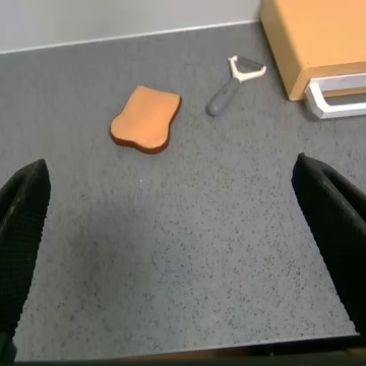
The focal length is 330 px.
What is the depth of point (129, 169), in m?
0.511
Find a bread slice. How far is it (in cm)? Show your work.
Location: (146, 118)
Edge pixels: (122, 110), (169, 125)
Size in the image = sqrt((169 - 122)^2 + (125 - 110)^2) = 49 px
Actual size: about 8.2 cm
Distance = focal length * actual size / size in the image = 330 * 8.2 / 49 = 55.2 cm
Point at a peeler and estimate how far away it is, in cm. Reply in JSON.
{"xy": [234, 83], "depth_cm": 55.4}
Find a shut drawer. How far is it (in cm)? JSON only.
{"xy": [347, 41], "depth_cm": 49.7}
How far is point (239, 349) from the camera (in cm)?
39.5
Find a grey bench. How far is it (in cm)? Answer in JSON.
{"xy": [161, 265], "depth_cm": 44.1}
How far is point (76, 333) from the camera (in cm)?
41.1
